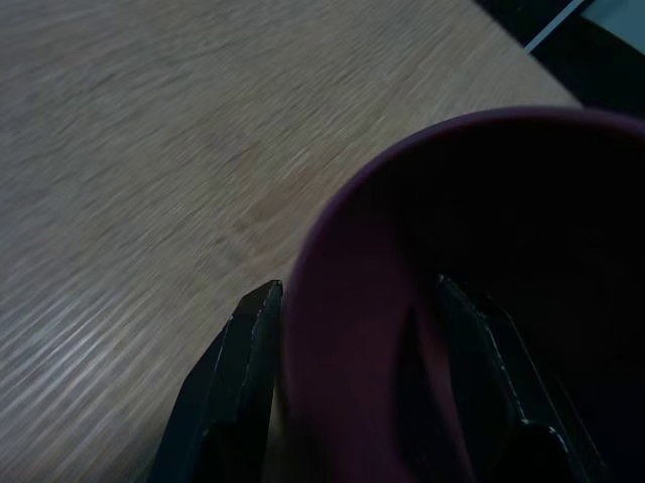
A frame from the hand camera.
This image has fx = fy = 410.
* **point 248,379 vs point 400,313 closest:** point 248,379
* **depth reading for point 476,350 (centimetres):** 8.1
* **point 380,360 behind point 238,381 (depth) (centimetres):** 4.0
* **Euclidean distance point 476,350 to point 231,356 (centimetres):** 4.8
